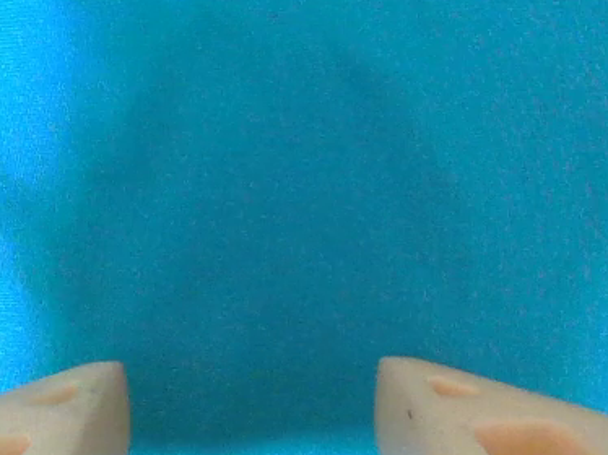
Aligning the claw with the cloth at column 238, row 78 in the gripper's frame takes 0.002 metres left and 0.042 metres up.
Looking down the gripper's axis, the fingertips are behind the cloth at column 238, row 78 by 0.018 metres.
